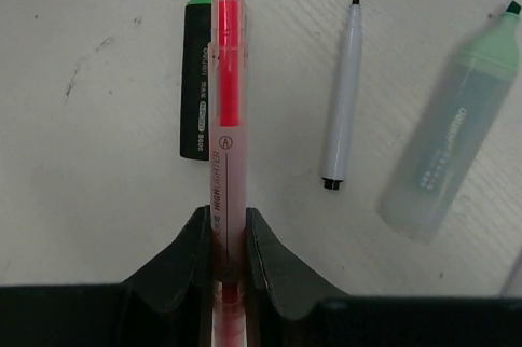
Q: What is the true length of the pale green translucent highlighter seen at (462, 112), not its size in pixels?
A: roughly 4.1in
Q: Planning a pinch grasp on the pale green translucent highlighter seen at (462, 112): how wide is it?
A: roughly 1.0in
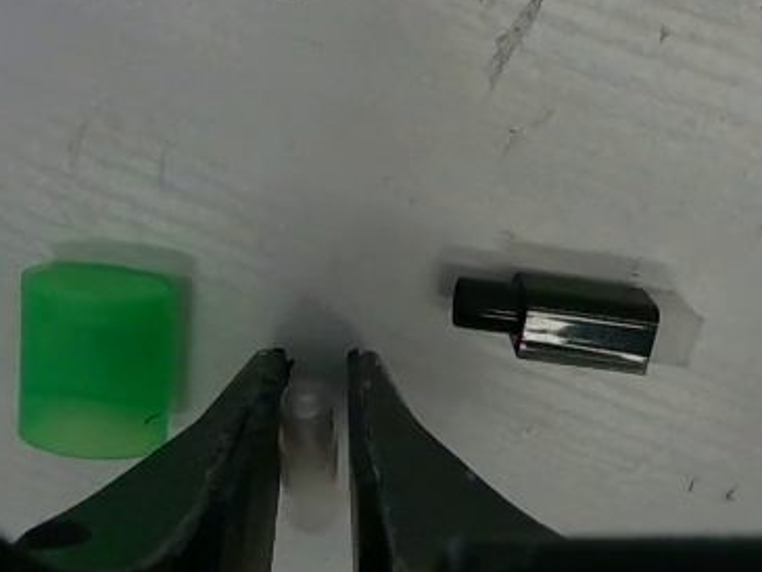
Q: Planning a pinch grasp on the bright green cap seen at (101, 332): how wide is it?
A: roughly 1.1in
